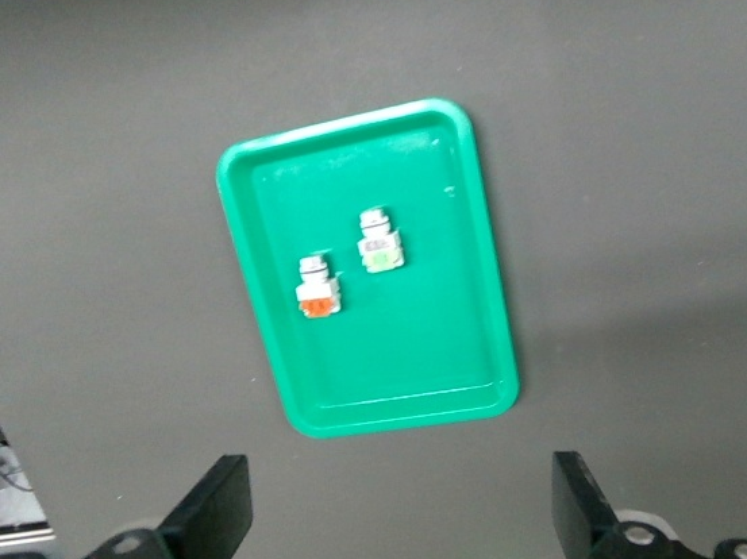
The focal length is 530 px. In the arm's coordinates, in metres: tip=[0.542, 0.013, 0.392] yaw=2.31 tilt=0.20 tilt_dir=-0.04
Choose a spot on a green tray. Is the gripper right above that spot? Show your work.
Green tray: pixel (415, 353)
Spot straight below the gripper: (478, 267)
Gap right in the picture ~ -0.073 m
Gap up in the picture ~ -0.102 m
Picture right, in the arm's axes = (cos(yaw), sin(yaw)) = (cos(2.31), sin(2.31)) = (-0.674, 0.739)
Picture up, in the arm's axes = (-sin(yaw), cos(yaw)) = (-0.739, -0.674)
Move = gap right * picture right + gap up * picture up = -0.073 * (-0.674, 0.739) + (-0.102) * (-0.739, -0.674) = (0.125, 0.015) m
Goal = tip + move = (0.542, 0.013) + (0.125, 0.015) = (0.667, 0.028) m
Length of the move = sqrt(0.125**2 + 0.015**2) = 0.126 m
Lined up (within 0.02 m)? 0.126 >= 0.02, so no
